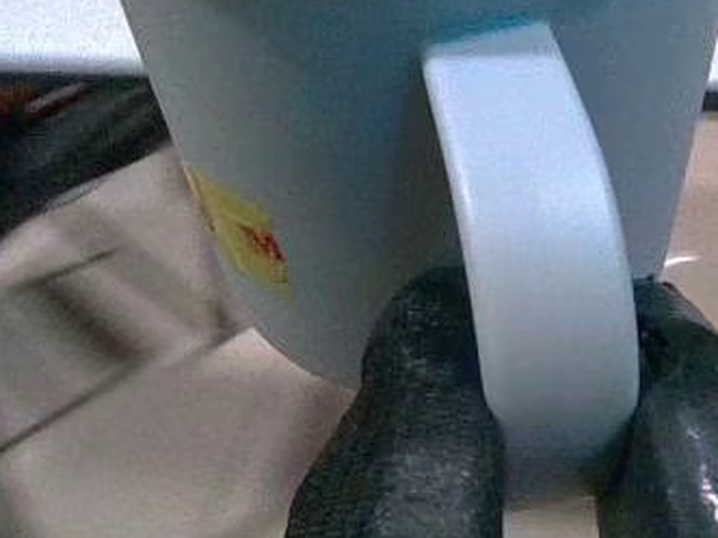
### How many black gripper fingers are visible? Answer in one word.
two

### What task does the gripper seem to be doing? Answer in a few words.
grasping a mug by its handle

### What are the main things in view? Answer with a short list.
pale mug with yellow sticker, black gripper fingers, light surface

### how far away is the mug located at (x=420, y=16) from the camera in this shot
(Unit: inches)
Approx. 3.0 inches.

